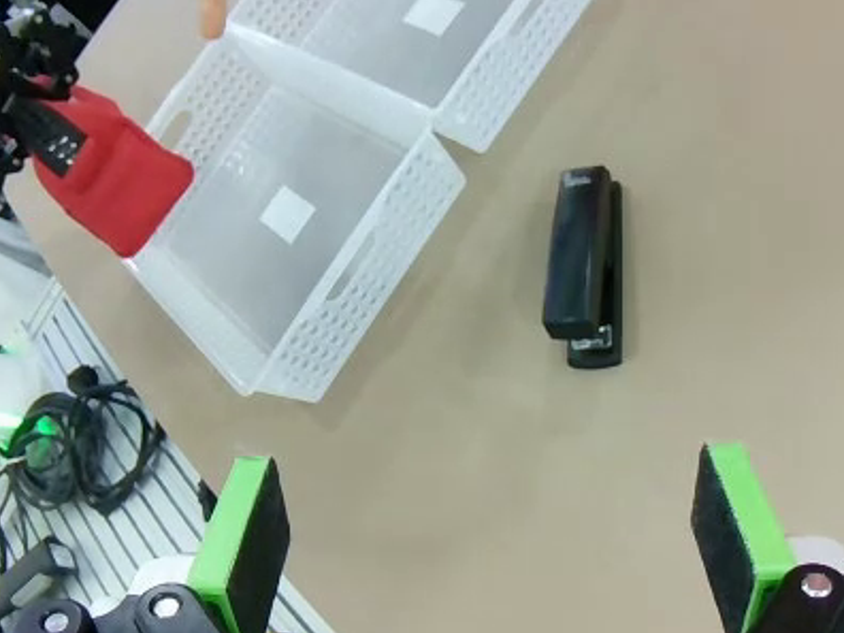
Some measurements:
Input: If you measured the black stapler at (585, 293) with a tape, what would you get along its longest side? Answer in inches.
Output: 4.6 inches.
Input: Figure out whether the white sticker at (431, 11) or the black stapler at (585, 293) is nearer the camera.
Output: The black stapler.
